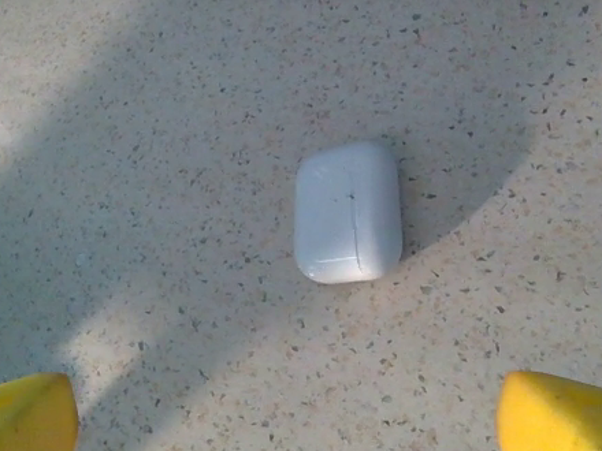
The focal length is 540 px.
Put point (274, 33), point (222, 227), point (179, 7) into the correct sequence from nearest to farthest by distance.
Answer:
point (222, 227)
point (274, 33)
point (179, 7)

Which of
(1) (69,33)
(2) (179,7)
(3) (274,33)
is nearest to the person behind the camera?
(3) (274,33)

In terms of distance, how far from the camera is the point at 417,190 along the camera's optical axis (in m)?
0.23

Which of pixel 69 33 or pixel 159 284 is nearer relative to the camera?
pixel 159 284

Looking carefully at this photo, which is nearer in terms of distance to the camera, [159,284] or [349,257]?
[349,257]

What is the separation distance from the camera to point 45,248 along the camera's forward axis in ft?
1.03

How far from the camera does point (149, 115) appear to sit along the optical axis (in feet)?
1.04

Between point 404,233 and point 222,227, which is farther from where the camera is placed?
point 222,227

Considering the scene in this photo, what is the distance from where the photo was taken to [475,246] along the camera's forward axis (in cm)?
20.7

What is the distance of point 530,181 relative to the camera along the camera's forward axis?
0.680 ft

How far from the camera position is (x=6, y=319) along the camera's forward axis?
305 mm

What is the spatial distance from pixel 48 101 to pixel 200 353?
0.23 m

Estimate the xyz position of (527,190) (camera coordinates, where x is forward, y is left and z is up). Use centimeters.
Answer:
(20.6, -8.6, 1.3)

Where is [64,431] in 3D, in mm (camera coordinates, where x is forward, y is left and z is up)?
(90, 40, -35)

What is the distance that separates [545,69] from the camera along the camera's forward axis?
0.723 feet

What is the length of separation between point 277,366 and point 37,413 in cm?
15.0

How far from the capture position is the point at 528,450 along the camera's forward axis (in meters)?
0.09

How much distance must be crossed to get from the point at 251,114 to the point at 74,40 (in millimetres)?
192

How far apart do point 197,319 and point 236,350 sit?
2.7 cm

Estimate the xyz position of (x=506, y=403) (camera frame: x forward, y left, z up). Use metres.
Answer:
(0.093, -0.035, -0.030)

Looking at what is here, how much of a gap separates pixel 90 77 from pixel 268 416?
26.2cm

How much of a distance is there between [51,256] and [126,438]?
12.2cm

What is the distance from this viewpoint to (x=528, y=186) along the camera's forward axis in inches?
8.14
